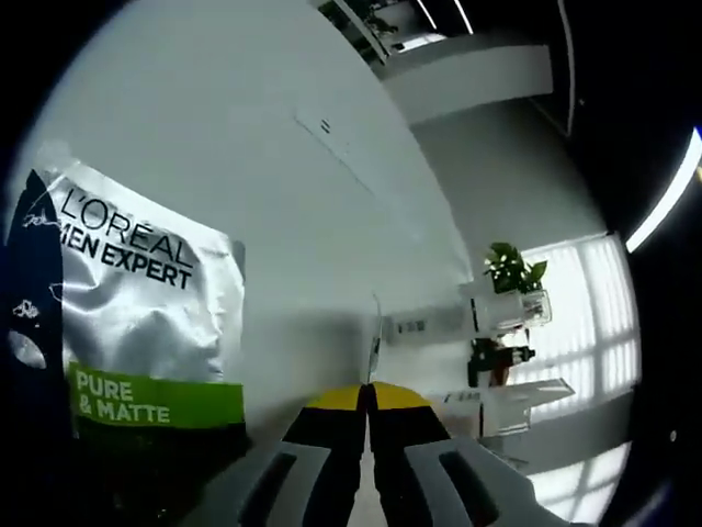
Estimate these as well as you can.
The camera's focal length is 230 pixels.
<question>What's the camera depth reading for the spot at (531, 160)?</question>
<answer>1.71 metres</answer>
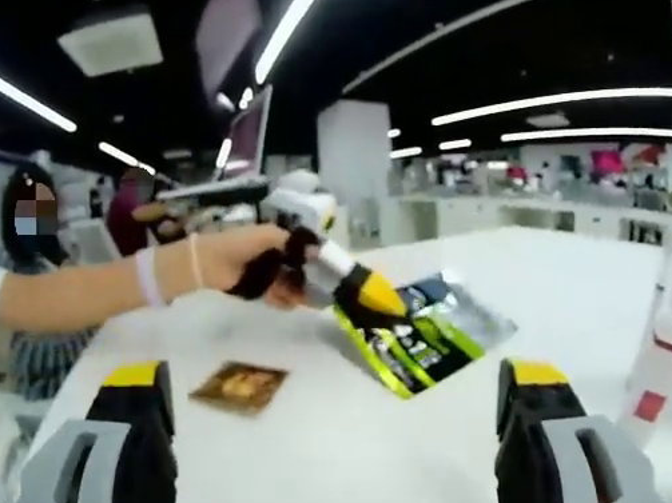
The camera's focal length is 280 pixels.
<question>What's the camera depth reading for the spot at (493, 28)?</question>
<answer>2.06 metres</answer>
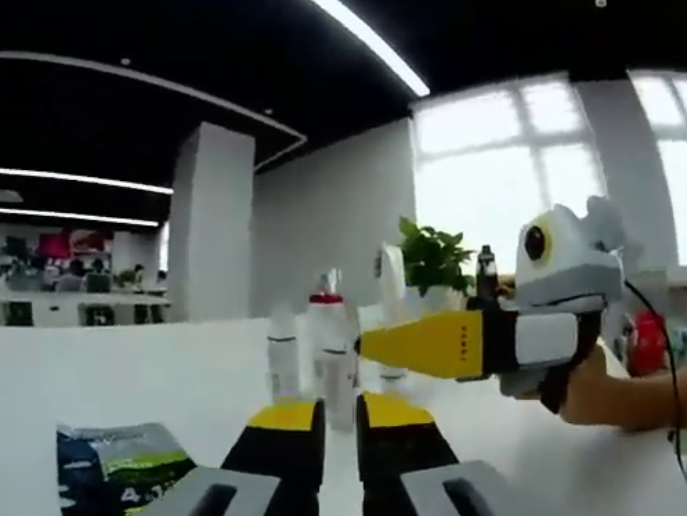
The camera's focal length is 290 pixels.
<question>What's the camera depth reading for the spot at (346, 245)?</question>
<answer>2.92 metres</answer>
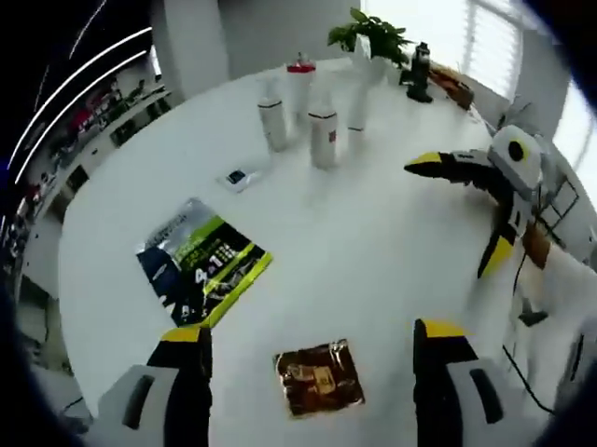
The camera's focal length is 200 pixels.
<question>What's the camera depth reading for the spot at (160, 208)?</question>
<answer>0.29 metres</answer>
